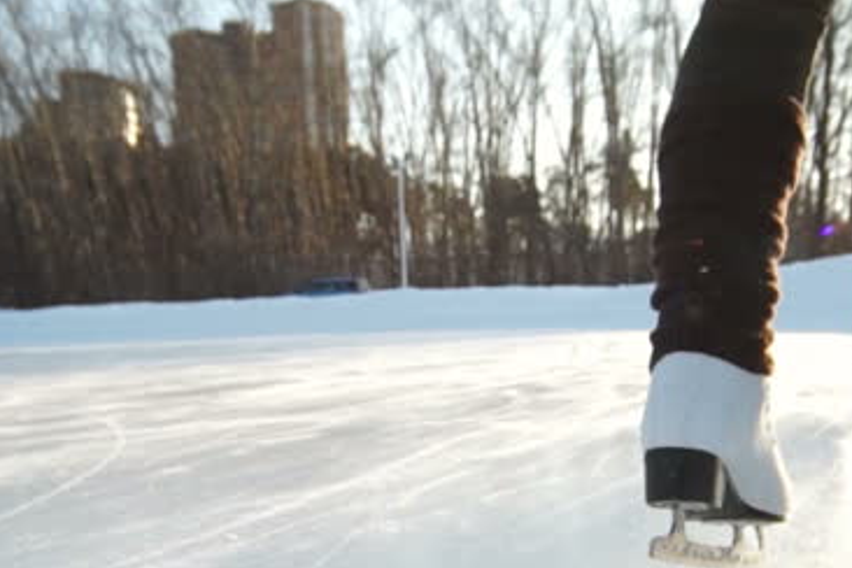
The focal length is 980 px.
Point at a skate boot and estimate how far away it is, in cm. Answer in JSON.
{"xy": [711, 457], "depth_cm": 80.5}
